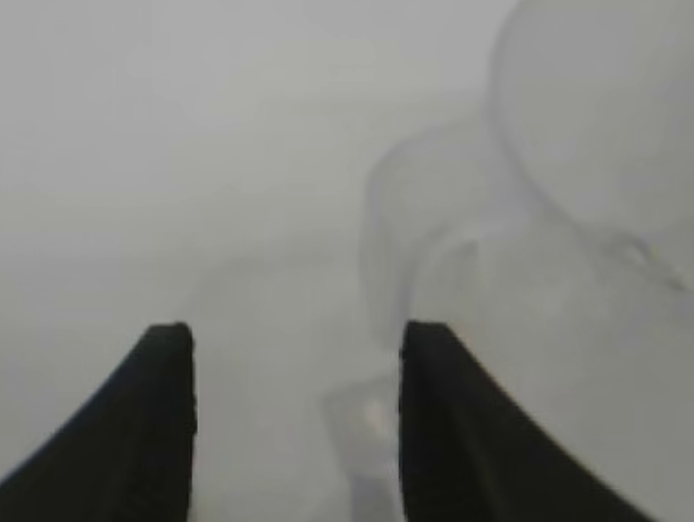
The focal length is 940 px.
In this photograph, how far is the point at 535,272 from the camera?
205mm

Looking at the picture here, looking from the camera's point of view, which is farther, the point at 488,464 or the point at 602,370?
the point at 602,370

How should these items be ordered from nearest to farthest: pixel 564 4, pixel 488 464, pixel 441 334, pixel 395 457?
1. pixel 488 464
2. pixel 441 334
3. pixel 395 457
4. pixel 564 4

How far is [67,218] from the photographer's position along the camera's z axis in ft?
0.712

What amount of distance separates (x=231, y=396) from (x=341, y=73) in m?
0.098

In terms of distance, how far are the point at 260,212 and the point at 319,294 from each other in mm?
27

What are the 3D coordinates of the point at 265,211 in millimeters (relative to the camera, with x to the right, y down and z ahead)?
(-19, -12, 216)

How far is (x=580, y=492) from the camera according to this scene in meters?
0.086

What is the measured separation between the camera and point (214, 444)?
18.2 centimetres

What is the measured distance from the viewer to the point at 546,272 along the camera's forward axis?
20.5cm

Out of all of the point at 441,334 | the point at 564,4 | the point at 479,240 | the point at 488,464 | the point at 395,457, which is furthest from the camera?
the point at 564,4

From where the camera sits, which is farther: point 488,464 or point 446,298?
point 446,298

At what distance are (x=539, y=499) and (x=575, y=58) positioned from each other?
183mm

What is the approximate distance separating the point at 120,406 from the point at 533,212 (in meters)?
0.137

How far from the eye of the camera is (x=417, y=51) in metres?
0.250

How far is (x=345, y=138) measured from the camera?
231mm

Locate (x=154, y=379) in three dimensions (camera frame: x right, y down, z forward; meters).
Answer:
(-0.021, 0.013, 0.102)

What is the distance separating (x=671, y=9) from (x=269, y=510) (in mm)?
173

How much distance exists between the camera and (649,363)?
0.627ft

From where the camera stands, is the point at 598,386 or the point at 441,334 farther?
the point at 598,386

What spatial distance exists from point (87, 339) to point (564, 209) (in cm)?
10.9

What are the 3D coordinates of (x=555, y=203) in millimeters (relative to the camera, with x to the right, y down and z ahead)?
(47, -13, 216)

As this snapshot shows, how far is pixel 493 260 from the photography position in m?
0.207
